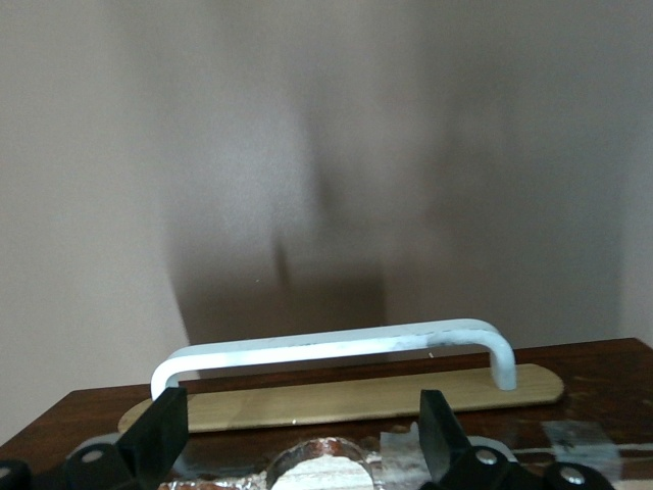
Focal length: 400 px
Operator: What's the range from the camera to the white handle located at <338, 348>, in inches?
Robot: Approximately 6.9 inches.
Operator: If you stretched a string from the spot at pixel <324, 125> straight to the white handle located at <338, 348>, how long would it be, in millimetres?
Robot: They're about 173 millimetres apart.
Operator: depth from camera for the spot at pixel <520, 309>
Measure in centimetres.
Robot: Approximately 31.6 centimetres.
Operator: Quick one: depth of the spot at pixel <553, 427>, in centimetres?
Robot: It's roughly 15.3 centimetres from the lens.
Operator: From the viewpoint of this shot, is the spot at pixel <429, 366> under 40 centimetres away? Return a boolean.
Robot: True
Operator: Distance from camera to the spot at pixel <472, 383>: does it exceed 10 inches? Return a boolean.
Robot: False
